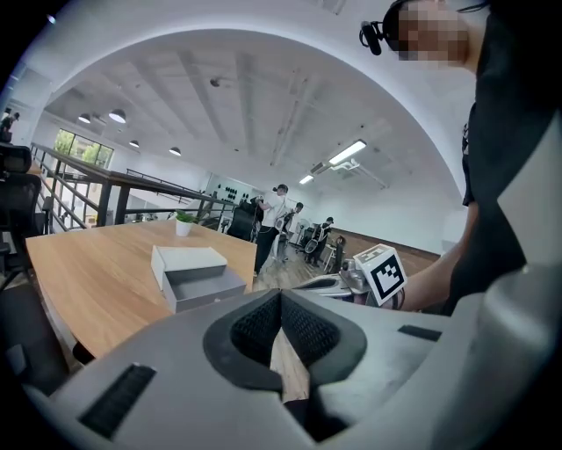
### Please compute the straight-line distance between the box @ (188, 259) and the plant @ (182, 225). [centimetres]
around 44.8 centimeters

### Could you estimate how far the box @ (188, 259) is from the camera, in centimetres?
around 40.8 centimeters

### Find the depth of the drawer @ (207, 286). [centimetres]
around 41.7 centimeters

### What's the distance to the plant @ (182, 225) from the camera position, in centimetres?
around 72.2 centimeters

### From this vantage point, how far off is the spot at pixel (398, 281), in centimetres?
around 15.9 centimeters

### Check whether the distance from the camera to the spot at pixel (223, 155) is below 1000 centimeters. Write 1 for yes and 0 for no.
1

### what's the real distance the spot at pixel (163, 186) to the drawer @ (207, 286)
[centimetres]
around 108.0 centimeters

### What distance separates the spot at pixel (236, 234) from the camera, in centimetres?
around 255.4 centimeters

